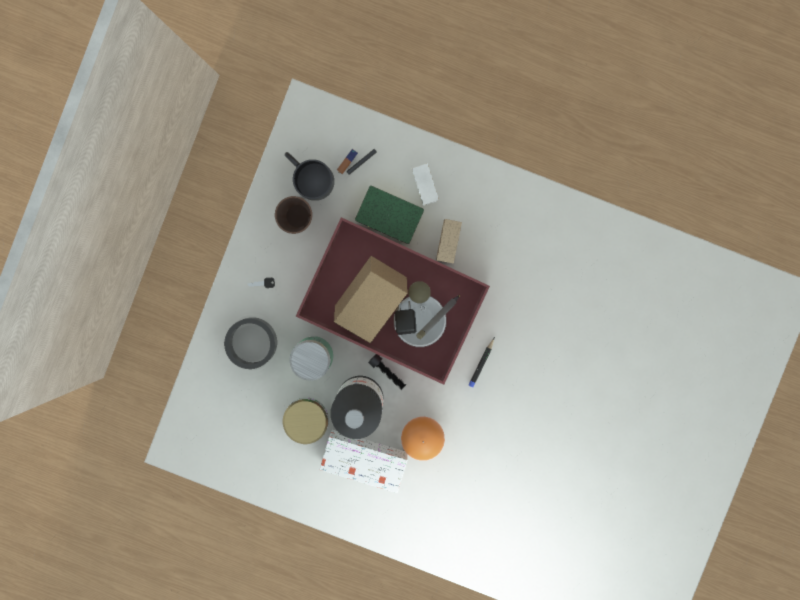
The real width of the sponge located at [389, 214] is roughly 0.07 m.
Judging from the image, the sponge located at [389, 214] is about 0.11 m long.
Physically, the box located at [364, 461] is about 0.15 m in length.
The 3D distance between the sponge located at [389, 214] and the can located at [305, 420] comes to 0.41 m.
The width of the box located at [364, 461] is 0.08 m.
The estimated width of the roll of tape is 0.10 m.
